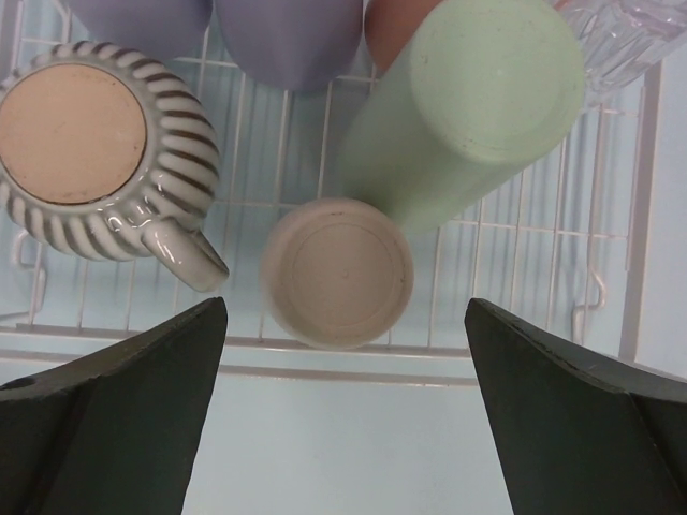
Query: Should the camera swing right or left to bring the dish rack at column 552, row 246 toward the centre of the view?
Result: Right.
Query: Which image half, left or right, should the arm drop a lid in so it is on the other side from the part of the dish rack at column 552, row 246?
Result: Left.
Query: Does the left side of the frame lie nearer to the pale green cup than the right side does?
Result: No.
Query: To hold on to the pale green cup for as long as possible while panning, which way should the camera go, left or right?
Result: Right.
